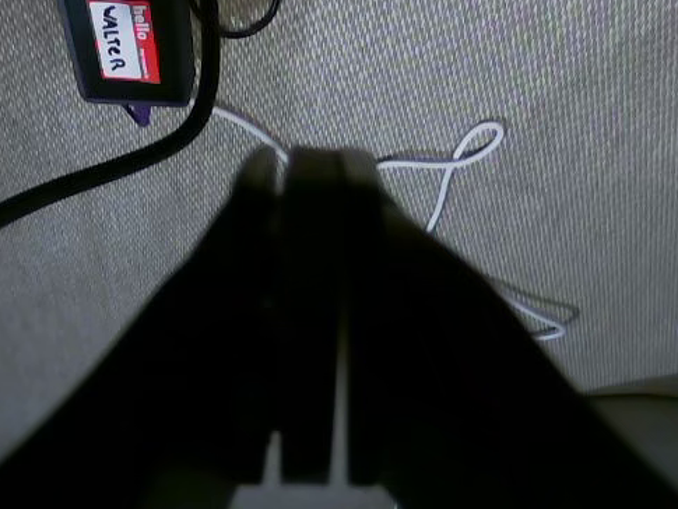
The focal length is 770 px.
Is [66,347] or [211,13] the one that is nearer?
[211,13]

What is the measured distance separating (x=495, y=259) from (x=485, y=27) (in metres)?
0.34

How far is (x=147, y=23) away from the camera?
0.65 m

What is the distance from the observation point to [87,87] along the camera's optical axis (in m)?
0.70

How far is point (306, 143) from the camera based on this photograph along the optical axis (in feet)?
2.79

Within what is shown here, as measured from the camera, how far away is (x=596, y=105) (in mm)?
828

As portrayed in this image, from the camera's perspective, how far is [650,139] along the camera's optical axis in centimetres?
86.7

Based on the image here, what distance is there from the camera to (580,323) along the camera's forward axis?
1.10m

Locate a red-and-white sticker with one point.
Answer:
(125,41)

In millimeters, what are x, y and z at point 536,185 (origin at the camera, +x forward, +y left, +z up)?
(909, -231, 81)

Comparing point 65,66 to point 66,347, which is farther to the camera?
point 66,347

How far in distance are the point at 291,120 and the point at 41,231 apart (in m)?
0.36

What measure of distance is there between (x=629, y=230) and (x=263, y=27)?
0.53m

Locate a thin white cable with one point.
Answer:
(469, 151)

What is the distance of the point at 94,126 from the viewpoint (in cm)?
84.5

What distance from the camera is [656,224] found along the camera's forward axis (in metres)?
0.96

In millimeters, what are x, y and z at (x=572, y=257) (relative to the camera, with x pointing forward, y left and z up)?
(1002, -302, -5)

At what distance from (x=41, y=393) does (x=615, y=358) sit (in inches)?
35.30
